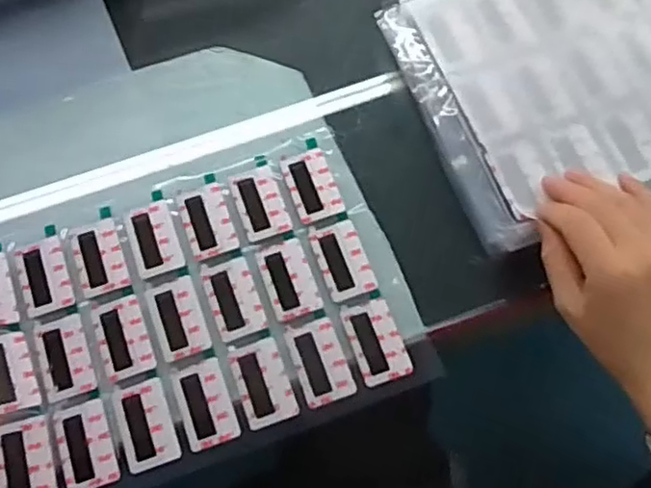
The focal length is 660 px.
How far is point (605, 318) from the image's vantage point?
408mm

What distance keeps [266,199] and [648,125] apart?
275 mm

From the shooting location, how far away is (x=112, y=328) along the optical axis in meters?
0.45

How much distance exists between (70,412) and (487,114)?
35.6cm

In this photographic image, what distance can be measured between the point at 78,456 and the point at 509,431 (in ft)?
1.95

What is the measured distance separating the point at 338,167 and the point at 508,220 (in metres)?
0.13

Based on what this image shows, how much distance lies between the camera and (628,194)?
1.436ft

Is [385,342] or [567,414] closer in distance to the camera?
[385,342]

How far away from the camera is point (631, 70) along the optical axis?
495mm

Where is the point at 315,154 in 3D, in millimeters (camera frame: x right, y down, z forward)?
(-9, -68, 496)

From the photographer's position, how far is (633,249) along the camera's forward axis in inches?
15.66

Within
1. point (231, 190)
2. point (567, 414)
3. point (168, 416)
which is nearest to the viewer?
point (168, 416)

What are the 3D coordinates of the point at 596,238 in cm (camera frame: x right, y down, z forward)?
(15.8, -0.4, 40.6)

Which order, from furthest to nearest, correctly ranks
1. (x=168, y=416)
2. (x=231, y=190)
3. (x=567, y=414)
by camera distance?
1. (x=567, y=414)
2. (x=231, y=190)
3. (x=168, y=416)

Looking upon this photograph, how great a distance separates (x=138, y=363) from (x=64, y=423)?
6.2 centimetres

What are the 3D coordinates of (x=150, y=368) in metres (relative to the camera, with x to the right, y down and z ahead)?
(-0.121, 0.085, 0.445)

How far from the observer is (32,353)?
1.443 ft

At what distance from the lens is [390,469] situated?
0.66 m

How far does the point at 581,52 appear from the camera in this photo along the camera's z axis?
495mm

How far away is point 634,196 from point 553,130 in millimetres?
73

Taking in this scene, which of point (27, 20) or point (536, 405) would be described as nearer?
point (27, 20)

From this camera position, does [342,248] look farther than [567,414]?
No

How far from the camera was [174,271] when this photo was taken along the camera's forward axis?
1.518 ft
